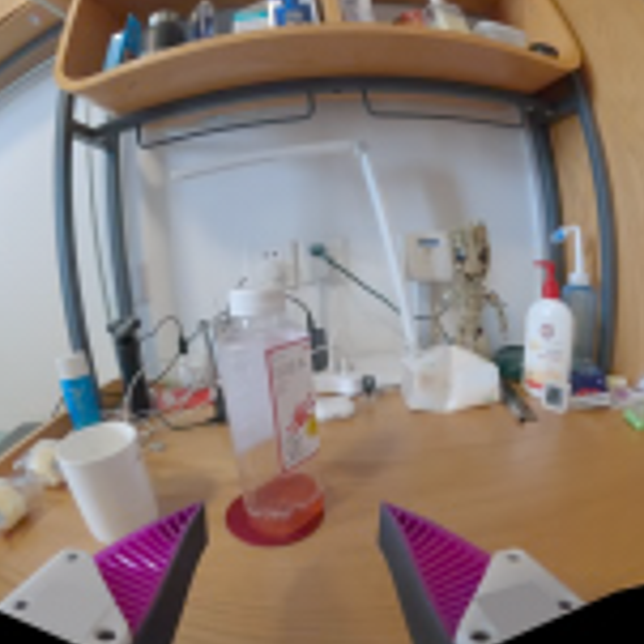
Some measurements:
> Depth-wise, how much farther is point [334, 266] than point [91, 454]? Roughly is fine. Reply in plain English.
Seen from the camera, point [334, 266] lies further off than point [91, 454] by about 0.33 m.
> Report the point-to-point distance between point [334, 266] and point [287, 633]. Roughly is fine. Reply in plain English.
The segment joining point [334, 266] and point [287, 633] has a length of 0.52 m.
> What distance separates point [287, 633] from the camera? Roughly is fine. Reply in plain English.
The camera sees point [287, 633] at a depth of 0.17 m.
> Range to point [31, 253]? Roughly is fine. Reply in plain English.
The z-distance from the camera to point [31, 253] is 0.66 m.
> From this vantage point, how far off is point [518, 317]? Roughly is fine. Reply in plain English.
The camera is separated from point [518, 317] by 0.69 m.
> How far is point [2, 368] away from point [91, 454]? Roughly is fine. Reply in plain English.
The vector from point [2, 368] to point [91, 454] has a length of 0.76 m.
